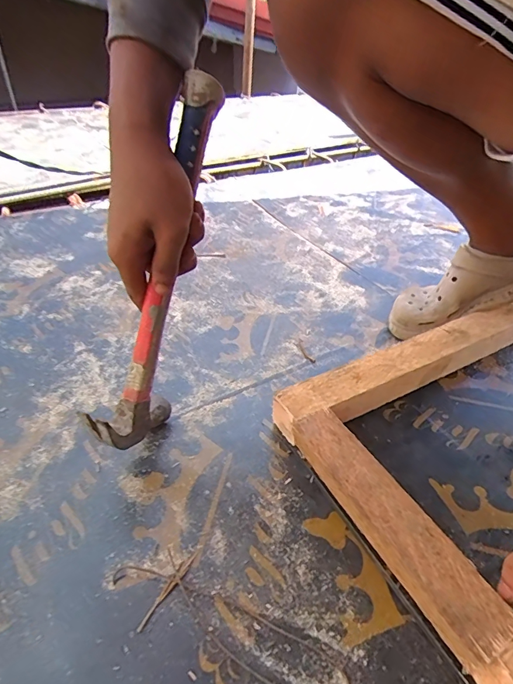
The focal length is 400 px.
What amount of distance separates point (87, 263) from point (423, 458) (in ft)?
1.994

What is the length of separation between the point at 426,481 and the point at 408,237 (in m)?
0.579

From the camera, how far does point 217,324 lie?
1.942 ft

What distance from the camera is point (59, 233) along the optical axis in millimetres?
748

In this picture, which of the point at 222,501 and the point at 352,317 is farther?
the point at 352,317

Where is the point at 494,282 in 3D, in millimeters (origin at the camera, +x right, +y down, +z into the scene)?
(309, -77, 524)

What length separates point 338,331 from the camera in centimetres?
59.0

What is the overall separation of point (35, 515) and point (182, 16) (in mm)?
427

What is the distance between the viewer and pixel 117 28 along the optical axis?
282mm

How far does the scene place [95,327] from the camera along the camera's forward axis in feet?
1.862

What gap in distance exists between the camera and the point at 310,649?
0.959 feet

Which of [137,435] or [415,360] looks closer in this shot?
[137,435]

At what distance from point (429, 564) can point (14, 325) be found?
56.0 cm

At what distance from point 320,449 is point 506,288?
353 mm

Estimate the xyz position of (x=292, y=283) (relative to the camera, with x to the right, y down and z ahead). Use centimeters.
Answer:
(6.2, -10.0, 68.9)

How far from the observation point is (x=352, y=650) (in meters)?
0.293

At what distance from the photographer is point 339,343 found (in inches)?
22.43

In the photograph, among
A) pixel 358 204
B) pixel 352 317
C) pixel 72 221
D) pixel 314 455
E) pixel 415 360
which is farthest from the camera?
pixel 358 204

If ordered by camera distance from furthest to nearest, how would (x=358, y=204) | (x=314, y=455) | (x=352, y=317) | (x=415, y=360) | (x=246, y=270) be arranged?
(x=358, y=204), (x=246, y=270), (x=352, y=317), (x=415, y=360), (x=314, y=455)

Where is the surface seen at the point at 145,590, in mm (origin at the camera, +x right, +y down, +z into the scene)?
(-88, 196, 318)

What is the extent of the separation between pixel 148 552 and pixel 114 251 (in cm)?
25.0

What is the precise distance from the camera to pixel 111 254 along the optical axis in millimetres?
314
